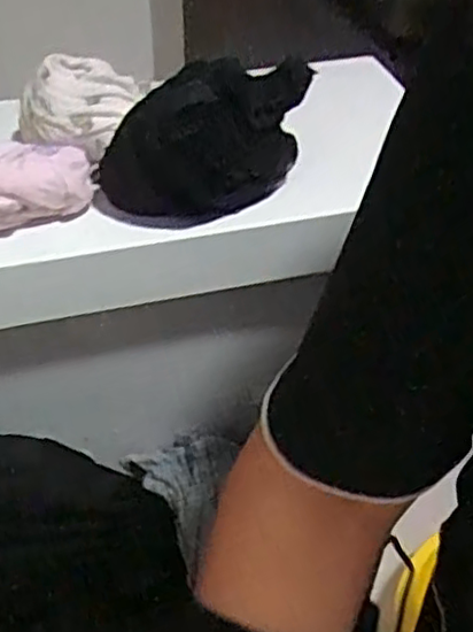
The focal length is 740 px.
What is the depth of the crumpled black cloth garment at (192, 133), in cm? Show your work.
Opposite edges: (105, 148), (298, 147)
Physical size ~ 11.1 cm
Size in pixels = sqrt((298 - 105)**2 + (148 - 147)**2) = 193 px
Depth = focal length * physical size / size in pixels = 740 * 11.1 / 193 = 42.6 cm
